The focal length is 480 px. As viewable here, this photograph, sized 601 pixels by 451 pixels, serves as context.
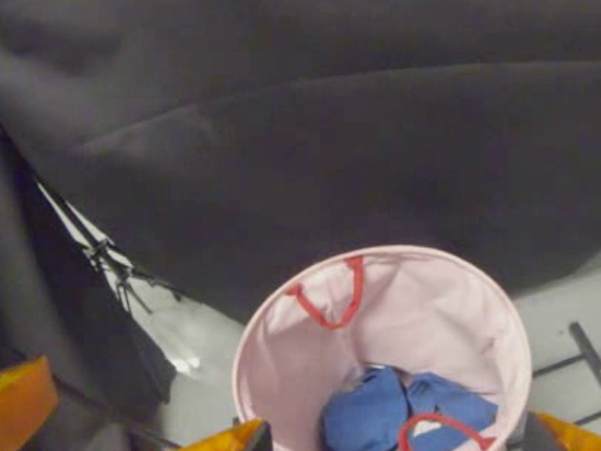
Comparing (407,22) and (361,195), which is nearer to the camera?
(407,22)

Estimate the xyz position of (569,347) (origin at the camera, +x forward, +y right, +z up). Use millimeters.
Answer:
(958, 631, -333)

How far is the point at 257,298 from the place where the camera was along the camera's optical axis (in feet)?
3.464

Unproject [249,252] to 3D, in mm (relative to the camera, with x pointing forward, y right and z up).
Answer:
(937, -102, -61)

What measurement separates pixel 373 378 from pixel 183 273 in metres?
0.464

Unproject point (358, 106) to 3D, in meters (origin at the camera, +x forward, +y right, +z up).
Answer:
(0.694, 0.083, 0.205)

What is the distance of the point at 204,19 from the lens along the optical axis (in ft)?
2.007

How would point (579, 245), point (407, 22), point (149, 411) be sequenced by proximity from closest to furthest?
point (407, 22) < point (579, 245) < point (149, 411)

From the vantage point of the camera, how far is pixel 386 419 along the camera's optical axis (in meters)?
0.804

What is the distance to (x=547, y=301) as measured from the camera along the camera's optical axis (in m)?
1.079

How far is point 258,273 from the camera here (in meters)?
0.984

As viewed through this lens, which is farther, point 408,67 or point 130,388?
point 130,388

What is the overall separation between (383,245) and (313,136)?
1.004 feet

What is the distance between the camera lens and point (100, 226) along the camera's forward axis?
873 millimetres

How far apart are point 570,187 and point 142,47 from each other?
0.797m

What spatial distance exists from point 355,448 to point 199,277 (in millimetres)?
507

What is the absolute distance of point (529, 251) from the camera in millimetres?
946

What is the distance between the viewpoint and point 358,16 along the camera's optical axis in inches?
23.27

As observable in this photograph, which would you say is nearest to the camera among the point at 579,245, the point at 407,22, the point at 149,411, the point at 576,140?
the point at 407,22

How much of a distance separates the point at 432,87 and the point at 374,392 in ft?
2.071

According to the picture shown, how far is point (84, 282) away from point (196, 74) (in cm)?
56.5

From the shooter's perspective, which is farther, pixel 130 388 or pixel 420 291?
pixel 130 388

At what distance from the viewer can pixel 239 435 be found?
0.448 ft
